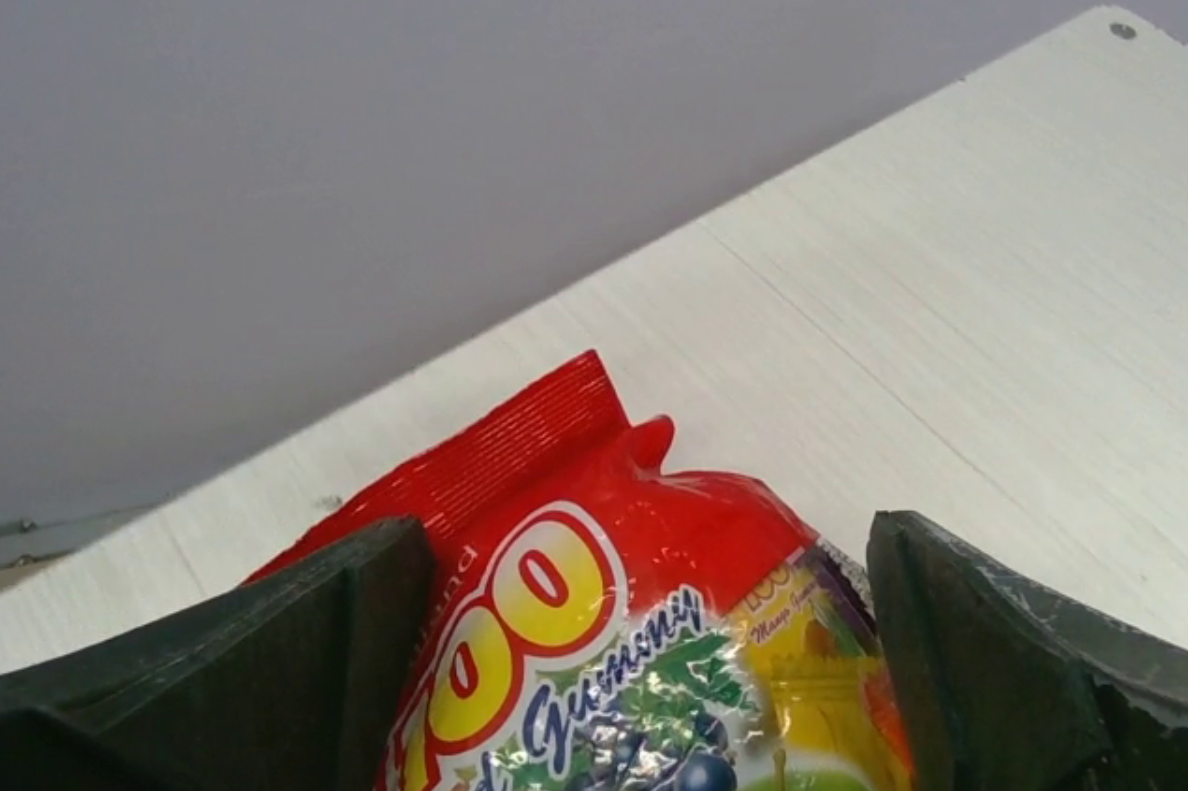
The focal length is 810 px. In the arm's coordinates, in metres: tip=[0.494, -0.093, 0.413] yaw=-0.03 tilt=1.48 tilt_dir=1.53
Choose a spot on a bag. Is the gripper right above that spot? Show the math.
Bag: at (545, 503)
Going straight down, the gripper lands at: (651, 532)
Error right in the picture: about -0.020 m
Error up in the picture: about 0.002 m
Picture right, in the arm's axes = (cos(yaw), sin(yaw)) = (cos(-0.03), sin(-0.03)) = (1.000, -0.030)
Picture up, in the arm's axes = (-sin(yaw), cos(yaw)) = (0.030, 1.000)
Move = error right * picture right + error up * picture up = -0.020 * (1.000, -0.030) + 0.002 * (0.030, 1.000) = (-0.020, 0.003) m
Goal = tip + move = (0.494, -0.093) + (-0.020, 0.003) = (0.474, -0.090) m
Distance to move = sqrt((-0.020)^2 + 0.003^2) = 0.02022 m
Lined up (within 0.02 m)? 0.02022 >= 0.02, so no
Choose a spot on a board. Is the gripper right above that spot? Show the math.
Board: at (1048, 258)
Going straight down, the gripper lands at: (651, 532)
Error right in the picture: about 0.133 m
Error up in the picture: about 0.131 m
Picture right, in the arm's axes = (cos(yaw), sin(yaw)) = (cos(-0.03), sin(-0.03)) = (1.000, -0.030)
Picture up, in the arm's axes = (-sin(yaw), cos(yaw)) = (0.030, 1.000)
Move = error right * picture right + error up * picture up = 0.133 * (1.000, -0.030) + 0.131 * (0.030, 1.000) = (0.137, 0.127) m
Goal = tip + move = (0.494, -0.093) + (0.137, 0.127) = (0.631, 0.034) m
Distance to move = sqrt(0.137^2 + 0.127^2) = 0.187 m
Lined up (within 0.02 m)? 0.187 >= 0.02, so no
